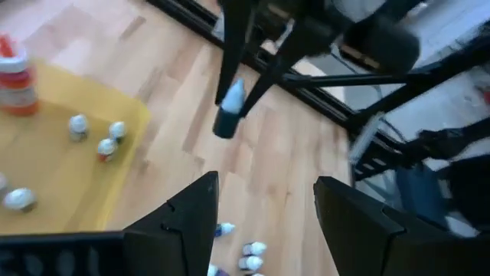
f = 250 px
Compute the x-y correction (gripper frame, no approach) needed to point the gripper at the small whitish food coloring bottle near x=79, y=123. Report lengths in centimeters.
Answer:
21.6 centimeters left, 2.8 centimeters down.
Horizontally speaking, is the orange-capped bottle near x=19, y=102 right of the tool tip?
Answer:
Nope.
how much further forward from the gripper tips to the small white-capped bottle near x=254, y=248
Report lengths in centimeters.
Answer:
About 18.9 centimeters.
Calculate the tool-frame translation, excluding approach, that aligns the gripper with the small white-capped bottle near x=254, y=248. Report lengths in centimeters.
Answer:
0.0 centimeters left, 21.7 centimeters down.
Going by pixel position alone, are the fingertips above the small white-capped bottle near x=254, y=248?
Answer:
Yep.
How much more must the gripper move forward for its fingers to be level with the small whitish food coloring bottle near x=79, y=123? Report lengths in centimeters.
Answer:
About 19.2 centimeters.
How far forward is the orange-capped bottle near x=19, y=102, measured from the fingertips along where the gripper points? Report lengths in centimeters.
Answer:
About 18.3 centimeters.
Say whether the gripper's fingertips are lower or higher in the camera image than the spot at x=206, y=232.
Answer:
Higher.
